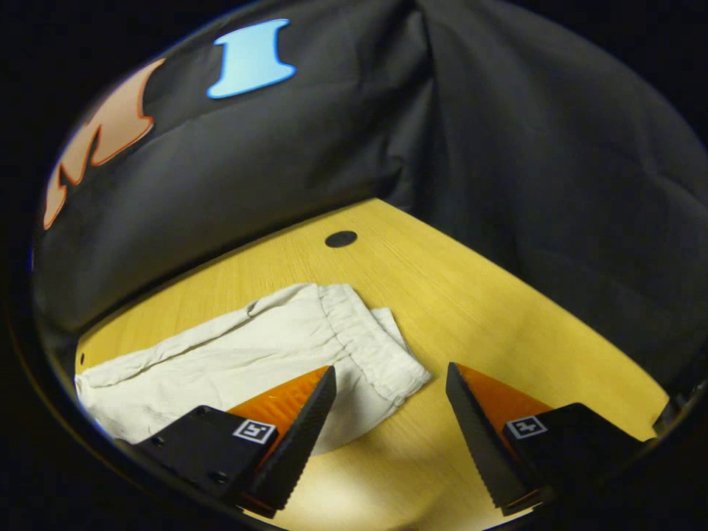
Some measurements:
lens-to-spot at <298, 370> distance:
17.6 cm
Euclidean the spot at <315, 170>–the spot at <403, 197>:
24.7 cm
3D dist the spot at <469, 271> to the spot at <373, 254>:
13.4 cm
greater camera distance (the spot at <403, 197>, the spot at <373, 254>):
the spot at <403, 197>
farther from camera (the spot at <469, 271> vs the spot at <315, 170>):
the spot at <315, 170>
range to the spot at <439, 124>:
50.7 cm
